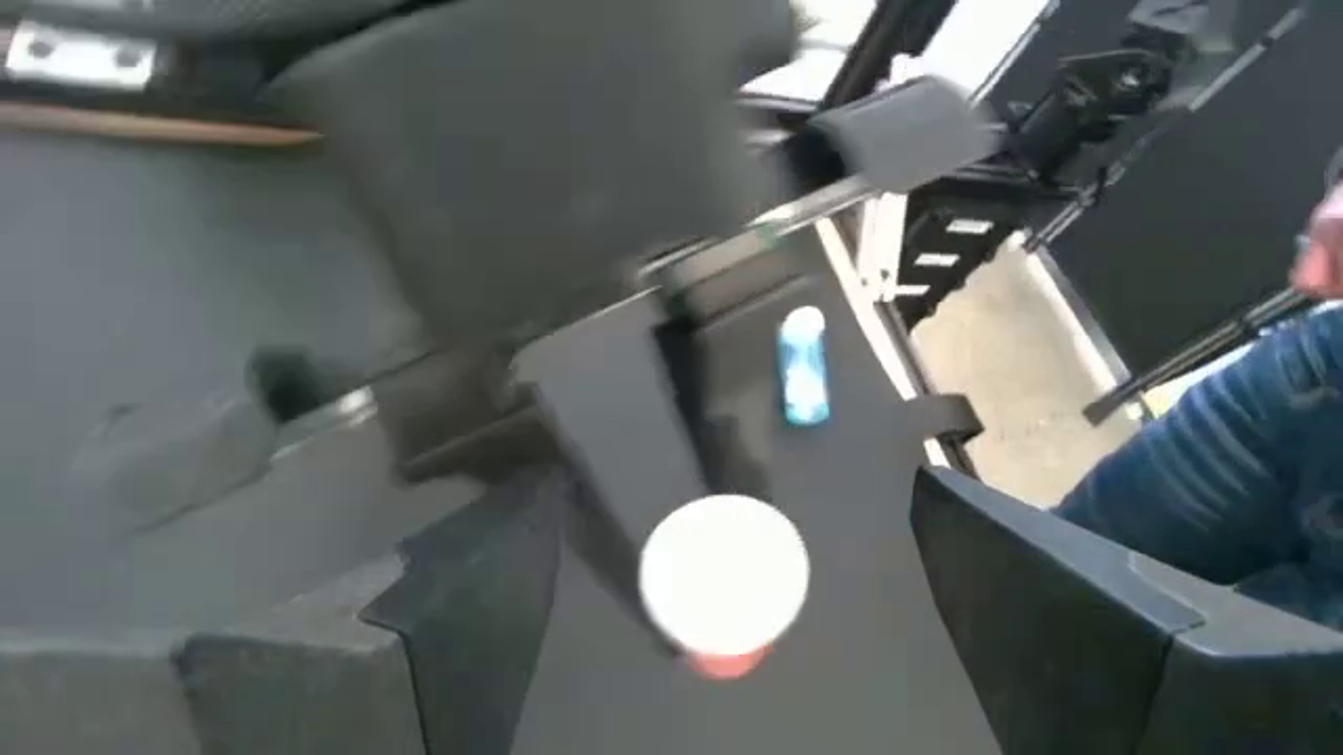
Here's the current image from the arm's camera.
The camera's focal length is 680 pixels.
**Taking the white cap at (725, 567) as the reference, is the pale blue-capped bottle farther or closer from the camera's point of view?
A) closer
B) farther**
B

**Is the white cap at (725, 567) narrow enough to fit between the fingers when they open to 0.01 meters?
A) Yes
B) No**
B

**In the image, is the pale blue-capped bottle down or up with respect to the white cap at (725, 567)?
A) up
B) down**
A

